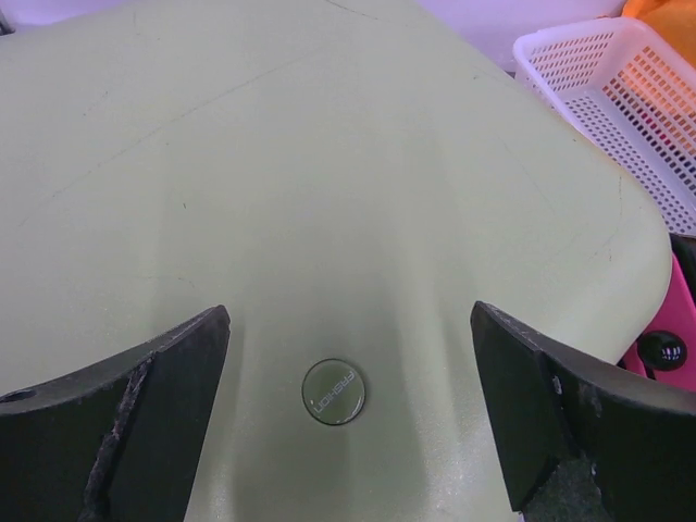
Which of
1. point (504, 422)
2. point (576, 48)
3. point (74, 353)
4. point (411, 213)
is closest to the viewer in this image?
point (504, 422)

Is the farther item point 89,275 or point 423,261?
point 423,261

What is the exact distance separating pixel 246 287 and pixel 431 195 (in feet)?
0.36

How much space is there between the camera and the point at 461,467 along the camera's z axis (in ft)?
0.56

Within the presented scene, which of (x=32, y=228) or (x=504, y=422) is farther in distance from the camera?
(x=32, y=228)

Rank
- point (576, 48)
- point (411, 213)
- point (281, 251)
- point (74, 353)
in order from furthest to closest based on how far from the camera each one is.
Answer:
point (576, 48), point (411, 213), point (281, 251), point (74, 353)

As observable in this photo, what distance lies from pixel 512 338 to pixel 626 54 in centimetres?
71.3

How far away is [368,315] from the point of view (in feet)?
0.64

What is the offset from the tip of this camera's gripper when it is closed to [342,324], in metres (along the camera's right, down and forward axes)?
(-0.004, 0.009, 0.040)

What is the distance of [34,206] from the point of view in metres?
0.19

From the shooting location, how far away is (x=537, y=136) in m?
0.27

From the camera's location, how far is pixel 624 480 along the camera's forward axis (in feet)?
0.22

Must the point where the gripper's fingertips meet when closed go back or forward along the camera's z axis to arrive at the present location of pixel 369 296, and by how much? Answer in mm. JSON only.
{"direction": "forward", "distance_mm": 49}

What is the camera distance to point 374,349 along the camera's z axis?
186 mm

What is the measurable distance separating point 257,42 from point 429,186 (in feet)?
0.46

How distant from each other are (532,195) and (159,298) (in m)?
0.20

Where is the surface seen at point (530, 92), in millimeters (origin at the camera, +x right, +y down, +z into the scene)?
(120, -116, 289)

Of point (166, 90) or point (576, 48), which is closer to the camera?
point (166, 90)

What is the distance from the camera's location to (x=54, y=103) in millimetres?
212

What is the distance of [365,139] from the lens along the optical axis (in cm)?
24.1

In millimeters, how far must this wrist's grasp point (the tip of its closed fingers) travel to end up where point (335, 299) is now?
46

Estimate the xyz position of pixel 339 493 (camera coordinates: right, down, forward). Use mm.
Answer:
(-5, 85, 157)

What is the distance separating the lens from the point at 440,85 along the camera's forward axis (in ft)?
0.90

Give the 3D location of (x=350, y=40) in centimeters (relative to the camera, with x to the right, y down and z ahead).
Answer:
(-0.2, -14.5, 27.7)

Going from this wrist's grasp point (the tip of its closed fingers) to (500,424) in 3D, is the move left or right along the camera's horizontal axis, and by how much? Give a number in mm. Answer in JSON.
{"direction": "right", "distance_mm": 44}

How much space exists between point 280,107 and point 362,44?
0.08m

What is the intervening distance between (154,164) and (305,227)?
0.262 ft
